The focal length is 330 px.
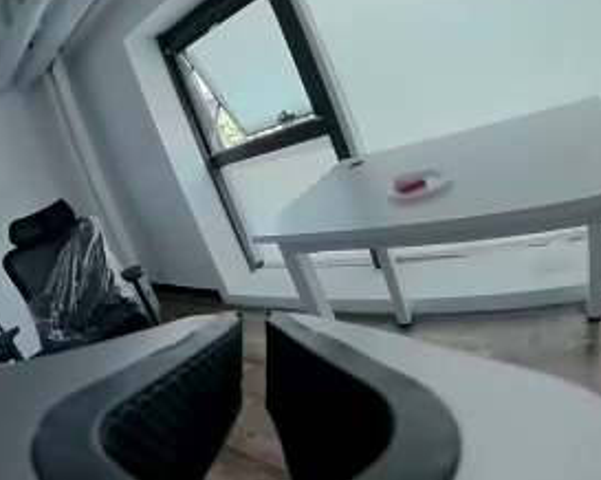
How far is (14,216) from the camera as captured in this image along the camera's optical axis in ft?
5.98

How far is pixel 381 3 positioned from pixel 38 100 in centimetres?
244.1

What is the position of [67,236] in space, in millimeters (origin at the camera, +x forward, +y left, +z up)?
(1418, 1128, -39)

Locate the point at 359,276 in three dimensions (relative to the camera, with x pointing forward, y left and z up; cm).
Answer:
(181.8, -31.3, -19.5)

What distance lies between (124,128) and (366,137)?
1495 mm

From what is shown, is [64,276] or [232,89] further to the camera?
[232,89]

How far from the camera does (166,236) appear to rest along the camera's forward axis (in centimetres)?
217.9

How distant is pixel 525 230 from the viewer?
539 mm

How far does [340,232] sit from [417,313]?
0.98m

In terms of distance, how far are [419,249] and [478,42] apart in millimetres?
1002

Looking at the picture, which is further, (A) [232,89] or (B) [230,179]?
(B) [230,179]

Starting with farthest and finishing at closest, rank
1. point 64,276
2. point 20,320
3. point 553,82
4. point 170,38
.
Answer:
point 20,320 > point 170,38 > point 64,276 > point 553,82

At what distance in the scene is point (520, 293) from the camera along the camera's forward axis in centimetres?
125.8

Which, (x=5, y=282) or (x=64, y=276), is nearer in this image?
(x=64, y=276)

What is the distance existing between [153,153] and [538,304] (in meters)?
2.06

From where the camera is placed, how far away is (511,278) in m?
1.34

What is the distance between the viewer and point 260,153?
5.860 feet

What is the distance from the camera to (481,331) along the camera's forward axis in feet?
4.23

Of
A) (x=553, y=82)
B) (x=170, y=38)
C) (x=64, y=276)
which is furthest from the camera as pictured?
(x=170, y=38)

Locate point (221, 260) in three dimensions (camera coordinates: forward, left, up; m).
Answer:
(2.054, 0.482, -0.139)

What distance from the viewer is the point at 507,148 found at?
74.3cm

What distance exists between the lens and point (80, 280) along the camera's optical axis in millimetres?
1360

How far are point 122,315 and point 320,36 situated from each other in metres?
1.58
